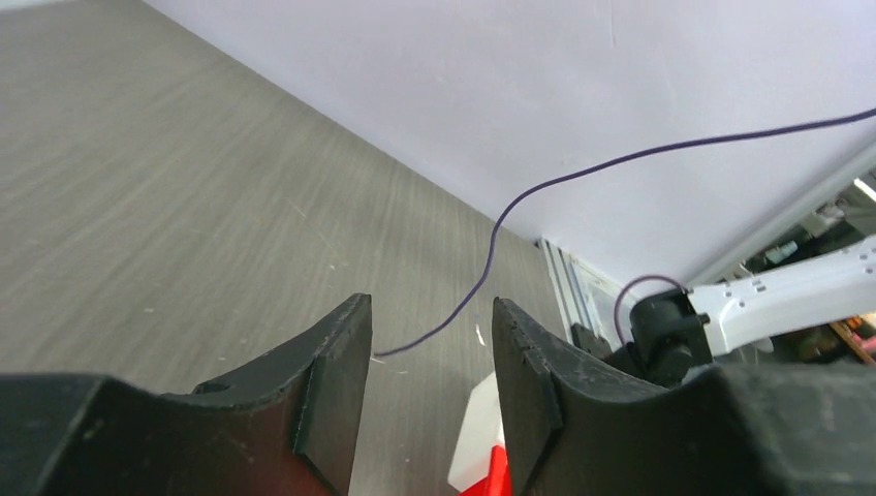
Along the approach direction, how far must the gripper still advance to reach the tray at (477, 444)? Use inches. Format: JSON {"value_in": 0.7}
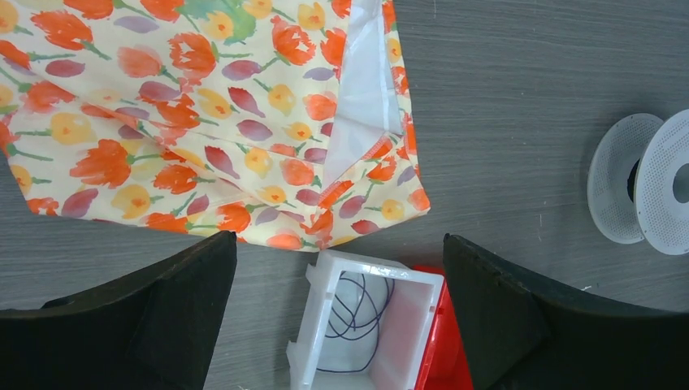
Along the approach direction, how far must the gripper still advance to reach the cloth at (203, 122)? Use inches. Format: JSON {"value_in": 6.6}
